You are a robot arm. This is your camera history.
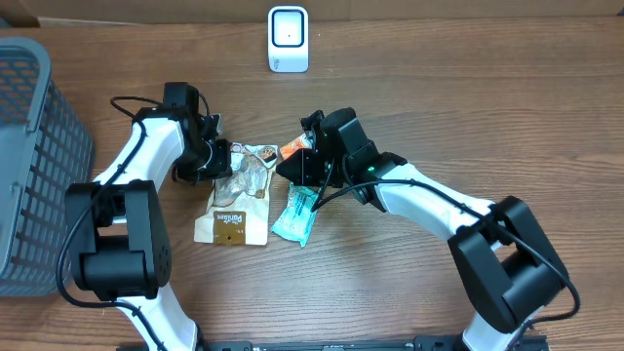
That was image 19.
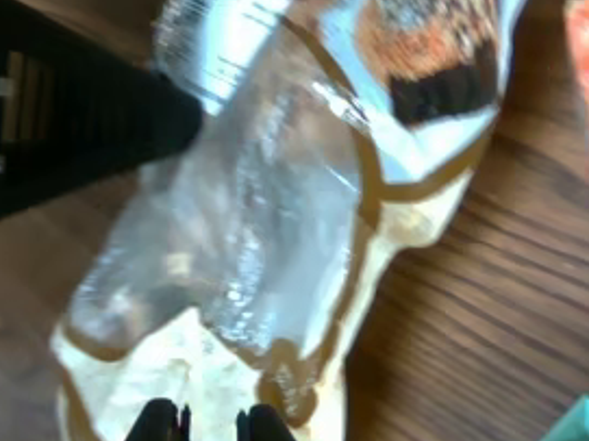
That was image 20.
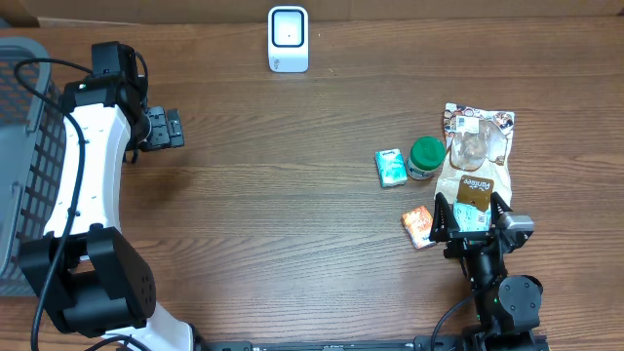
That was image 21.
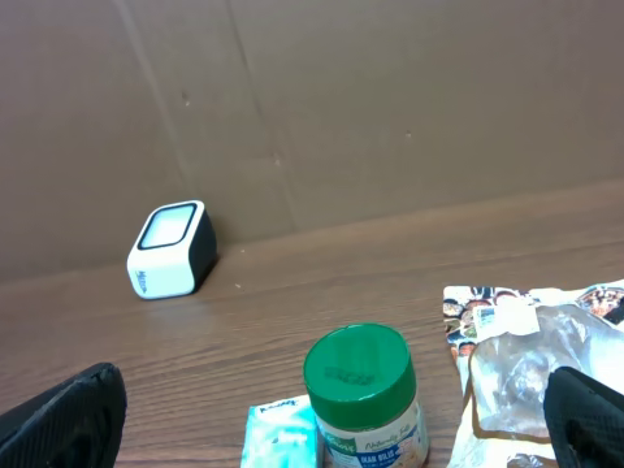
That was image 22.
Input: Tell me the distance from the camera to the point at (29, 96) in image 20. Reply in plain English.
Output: It's 17.6 cm away.
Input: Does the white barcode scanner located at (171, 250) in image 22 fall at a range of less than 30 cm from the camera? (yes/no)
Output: no
